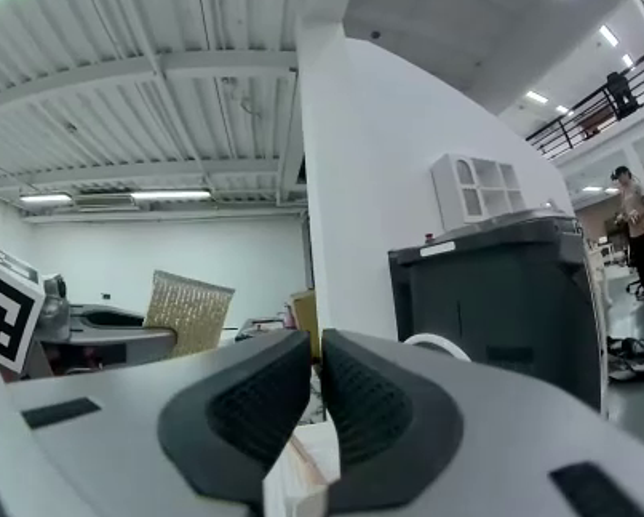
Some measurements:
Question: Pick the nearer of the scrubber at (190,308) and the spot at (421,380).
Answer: the spot at (421,380)

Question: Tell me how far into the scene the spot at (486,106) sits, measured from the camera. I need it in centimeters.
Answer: ~404.5 centimeters

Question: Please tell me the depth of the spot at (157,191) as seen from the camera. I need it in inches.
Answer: ~115.8 inches

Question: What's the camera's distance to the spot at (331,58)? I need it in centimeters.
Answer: ~92.8 centimeters

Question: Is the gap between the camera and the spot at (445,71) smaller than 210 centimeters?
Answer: no

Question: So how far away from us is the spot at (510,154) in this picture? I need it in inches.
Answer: ~91.4 inches

